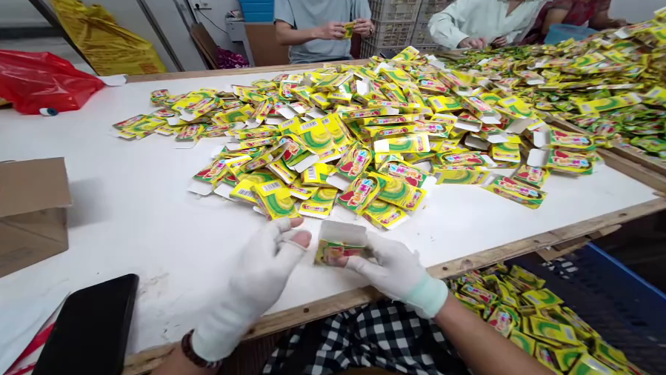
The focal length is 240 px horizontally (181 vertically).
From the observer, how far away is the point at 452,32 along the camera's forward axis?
0.982 metres

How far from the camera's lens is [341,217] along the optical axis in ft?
1.478

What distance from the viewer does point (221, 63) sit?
2.140 meters

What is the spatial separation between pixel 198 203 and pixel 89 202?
0.718 feet

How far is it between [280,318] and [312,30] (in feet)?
4.386

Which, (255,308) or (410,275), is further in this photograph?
(410,275)

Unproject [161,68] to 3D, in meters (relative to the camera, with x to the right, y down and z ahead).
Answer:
(-1.402, -1.292, 1.825)

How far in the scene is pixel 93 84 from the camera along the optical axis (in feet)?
2.711

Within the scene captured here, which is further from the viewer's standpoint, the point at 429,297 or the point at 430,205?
the point at 430,205

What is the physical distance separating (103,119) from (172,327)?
80.0cm

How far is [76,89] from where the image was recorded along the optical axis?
2.494ft

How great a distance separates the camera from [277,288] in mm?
243

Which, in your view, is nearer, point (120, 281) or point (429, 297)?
point (429, 297)

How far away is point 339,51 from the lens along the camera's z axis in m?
1.228

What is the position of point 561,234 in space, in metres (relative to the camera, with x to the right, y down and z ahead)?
(0.380, 0.102, 0.399)

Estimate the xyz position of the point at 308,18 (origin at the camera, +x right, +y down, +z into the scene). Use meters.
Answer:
(-0.120, -1.100, 1.061)

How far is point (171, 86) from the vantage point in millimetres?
874

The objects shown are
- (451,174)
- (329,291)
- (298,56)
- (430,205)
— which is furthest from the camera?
(298,56)

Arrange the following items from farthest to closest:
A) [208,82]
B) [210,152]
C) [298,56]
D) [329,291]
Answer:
[298,56], [208,82], [210,152], [329,291]

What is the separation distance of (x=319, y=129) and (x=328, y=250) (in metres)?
0.299

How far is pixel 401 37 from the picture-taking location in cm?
229.3

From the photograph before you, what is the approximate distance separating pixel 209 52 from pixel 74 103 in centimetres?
169.3

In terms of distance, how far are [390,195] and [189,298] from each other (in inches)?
14.44
